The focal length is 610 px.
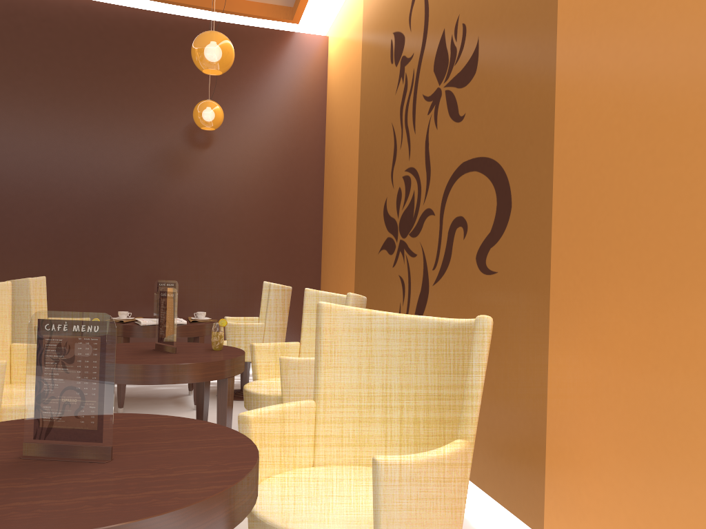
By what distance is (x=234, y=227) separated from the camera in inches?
262

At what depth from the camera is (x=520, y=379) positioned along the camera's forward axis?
8.59 feet

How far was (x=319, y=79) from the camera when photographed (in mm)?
6904

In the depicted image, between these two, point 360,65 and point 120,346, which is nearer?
point 120,346

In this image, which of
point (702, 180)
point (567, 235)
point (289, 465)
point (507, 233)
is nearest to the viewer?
point (702, 180)

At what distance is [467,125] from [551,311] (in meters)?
1.25

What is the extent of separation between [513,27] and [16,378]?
313 cm

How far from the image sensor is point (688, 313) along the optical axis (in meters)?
1.74

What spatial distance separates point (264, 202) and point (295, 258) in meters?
0.71

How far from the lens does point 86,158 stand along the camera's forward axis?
6158 mm

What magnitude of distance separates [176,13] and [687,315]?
20.8ft

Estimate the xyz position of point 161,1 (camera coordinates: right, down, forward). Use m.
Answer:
(-1.96, -2.71, 6.28)

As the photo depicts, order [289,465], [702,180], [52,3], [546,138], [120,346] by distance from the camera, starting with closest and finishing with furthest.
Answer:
[702,180] → [289,465] → [546,138] → [120,346] → [52,3]

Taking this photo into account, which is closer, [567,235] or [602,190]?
[602,190]

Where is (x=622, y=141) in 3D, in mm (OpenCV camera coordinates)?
(898, -410, 2035)

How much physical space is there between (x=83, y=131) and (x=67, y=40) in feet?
2.97

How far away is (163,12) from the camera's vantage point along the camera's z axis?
6.60 metres

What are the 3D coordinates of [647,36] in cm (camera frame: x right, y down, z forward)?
(93, -72, 194)

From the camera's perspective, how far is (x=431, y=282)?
364cm

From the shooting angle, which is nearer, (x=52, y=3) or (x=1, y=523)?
(x=1, y=523)

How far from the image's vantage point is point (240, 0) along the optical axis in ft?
21.4

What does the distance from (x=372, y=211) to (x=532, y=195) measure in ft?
8.02

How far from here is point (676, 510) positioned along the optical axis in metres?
1.76
